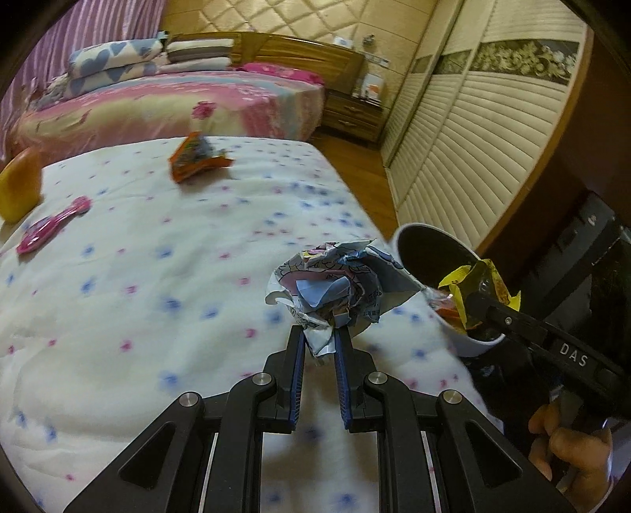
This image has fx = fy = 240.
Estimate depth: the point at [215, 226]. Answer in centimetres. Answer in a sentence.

The camera's distance to the point at [215, 226] comes out to 19.7 centimeters.

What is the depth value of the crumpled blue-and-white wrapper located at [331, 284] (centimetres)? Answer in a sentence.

By my estimate, the crumpled blue-and-white wrapper located at [331, 284] is 10.8 centimeters from the camera.

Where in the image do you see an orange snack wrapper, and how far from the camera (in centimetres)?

[195, 160], 22.0 centimeters

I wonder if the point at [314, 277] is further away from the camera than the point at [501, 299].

No

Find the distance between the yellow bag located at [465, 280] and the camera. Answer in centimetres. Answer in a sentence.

Looking through the camera, the yellow bag located at [465, 280] is about 15.1 centimeters away.

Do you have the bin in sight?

Yes

